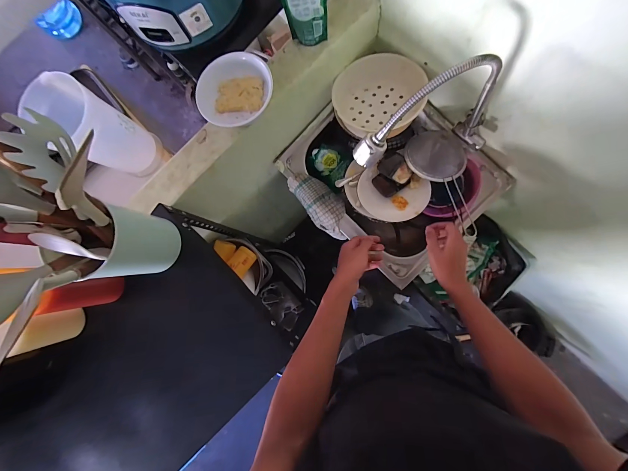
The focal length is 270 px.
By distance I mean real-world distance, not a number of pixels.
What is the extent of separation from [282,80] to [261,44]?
0.757 m

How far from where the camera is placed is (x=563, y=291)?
37.63 inches

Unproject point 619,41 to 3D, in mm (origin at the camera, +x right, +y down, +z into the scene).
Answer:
(393, -250, 349)

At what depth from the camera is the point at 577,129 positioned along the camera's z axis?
476 mm

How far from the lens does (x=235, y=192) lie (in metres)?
0.760

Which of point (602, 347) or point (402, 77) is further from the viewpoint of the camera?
point (602, 347)

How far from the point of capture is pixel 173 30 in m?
0.486

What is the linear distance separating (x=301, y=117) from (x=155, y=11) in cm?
34.7

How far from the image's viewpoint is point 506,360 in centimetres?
42.3

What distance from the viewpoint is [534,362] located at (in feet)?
1.330

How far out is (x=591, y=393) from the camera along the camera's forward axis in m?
1.308

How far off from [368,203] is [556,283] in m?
0.785

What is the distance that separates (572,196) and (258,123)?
0.732 m

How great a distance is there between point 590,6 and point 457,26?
0.635 ft

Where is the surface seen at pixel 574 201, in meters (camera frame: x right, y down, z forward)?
(0.603, -0.078, 0.630)

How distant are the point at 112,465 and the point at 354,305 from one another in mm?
1089

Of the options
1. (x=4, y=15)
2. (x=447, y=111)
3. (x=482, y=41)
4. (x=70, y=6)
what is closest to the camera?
(x=4, y=15)

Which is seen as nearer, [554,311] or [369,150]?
[369,150]

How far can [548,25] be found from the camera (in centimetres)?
39.3

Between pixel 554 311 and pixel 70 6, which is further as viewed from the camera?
pixel 70 6

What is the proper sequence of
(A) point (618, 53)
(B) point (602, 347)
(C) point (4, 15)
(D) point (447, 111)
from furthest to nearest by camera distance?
(B) point (602, 347) > (D) point (447, 111) > (A) point (618, 53) > (C) point (4, 15)

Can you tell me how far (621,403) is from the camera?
1.254 m

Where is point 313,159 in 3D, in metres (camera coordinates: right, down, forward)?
(-0.002, -0.217, 0.781)
